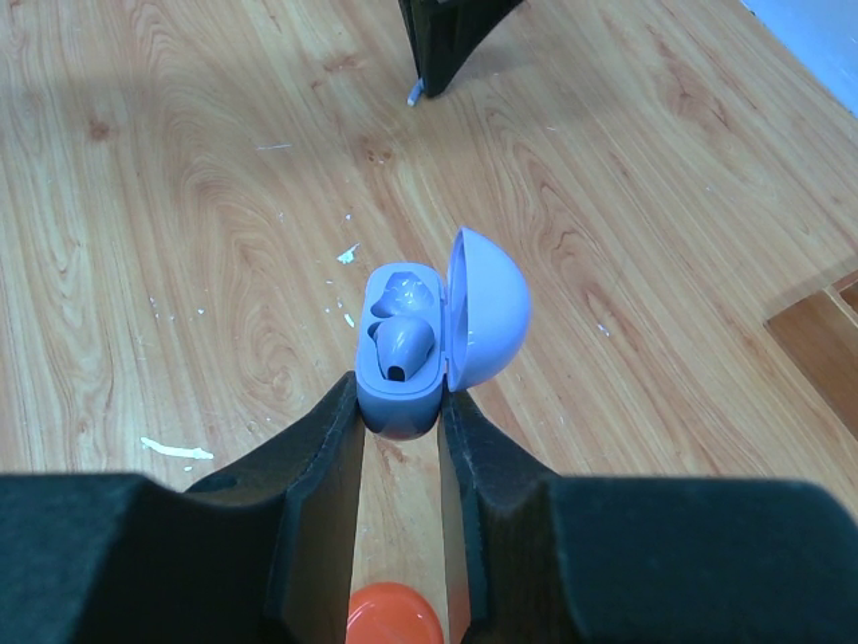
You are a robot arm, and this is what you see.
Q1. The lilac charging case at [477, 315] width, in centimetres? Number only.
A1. 4.6

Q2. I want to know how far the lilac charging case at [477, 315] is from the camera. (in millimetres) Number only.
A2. 113

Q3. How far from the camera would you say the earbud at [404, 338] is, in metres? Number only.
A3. 0.119

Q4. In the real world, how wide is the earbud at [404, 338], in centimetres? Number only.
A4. 1.2

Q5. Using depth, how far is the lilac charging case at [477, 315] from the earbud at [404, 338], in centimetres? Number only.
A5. 1.8

